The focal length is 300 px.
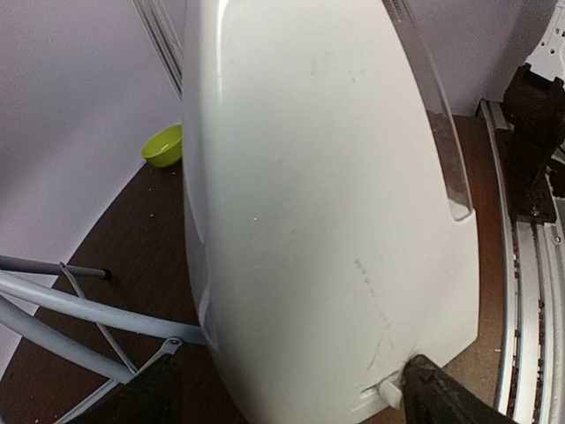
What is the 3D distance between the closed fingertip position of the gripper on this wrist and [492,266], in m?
0.293

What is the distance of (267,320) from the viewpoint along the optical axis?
69 millimetres

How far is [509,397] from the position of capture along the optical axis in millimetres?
190

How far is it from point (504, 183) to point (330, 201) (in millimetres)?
407

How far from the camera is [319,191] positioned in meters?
0.067

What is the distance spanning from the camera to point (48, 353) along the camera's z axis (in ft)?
1.129

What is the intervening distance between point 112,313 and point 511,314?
352mm

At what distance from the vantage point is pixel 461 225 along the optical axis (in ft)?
0.281

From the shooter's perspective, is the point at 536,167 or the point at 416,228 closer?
the point at 416,228

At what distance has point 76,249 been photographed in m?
0.519

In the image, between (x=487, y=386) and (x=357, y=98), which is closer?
(x=357, y=98)

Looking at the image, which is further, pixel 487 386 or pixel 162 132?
pixel 162 132

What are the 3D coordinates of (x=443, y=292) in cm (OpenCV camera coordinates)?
(5.1, 2.4, 8.9)

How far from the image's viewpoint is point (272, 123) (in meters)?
0.060

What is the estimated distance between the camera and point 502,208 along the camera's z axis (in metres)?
0.321

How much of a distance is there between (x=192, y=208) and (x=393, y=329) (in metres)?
0.067

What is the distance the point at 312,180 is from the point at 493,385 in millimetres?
280

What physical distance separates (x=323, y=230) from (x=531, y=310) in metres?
0.308

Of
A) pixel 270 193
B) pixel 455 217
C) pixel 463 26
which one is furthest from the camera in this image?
pixel 463 26

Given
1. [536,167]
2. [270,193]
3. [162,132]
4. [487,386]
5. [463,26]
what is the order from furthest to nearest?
[162,132] > [463,26] > [536,167] > [487,386] > [270,193]

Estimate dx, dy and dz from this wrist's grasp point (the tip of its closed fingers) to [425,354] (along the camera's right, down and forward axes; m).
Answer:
(0.048, -0.004, 0.000)

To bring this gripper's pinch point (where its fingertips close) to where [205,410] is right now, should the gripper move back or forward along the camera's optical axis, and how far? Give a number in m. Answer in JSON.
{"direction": "forward", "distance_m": 0.165}

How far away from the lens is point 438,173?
7.8 centimetres

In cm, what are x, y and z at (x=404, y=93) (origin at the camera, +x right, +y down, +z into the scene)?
(3.0, -3.3, 6.9)

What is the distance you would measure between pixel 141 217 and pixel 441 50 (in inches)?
25.21

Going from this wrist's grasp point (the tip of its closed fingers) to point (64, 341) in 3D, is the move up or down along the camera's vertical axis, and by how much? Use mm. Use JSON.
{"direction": "down", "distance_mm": 47}

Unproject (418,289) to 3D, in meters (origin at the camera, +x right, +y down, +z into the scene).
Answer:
(0.039, 0.021, 0.084)
